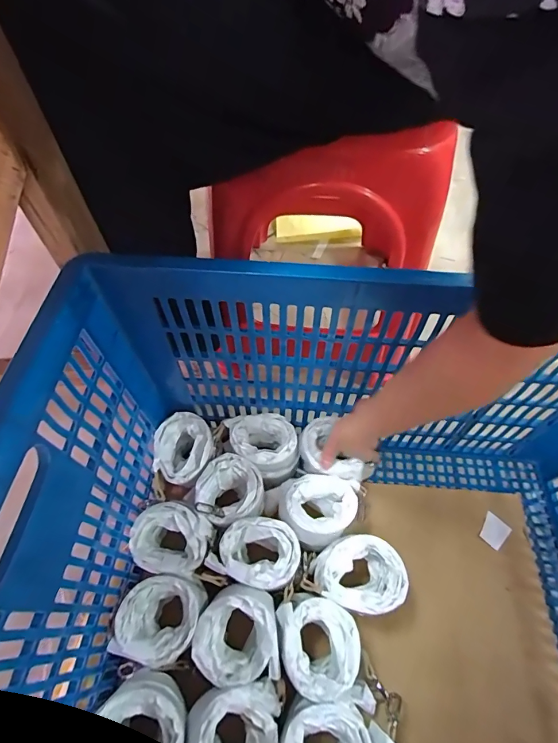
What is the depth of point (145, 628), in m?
0.445
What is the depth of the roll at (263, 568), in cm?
55.0
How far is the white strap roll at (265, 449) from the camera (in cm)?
61.1
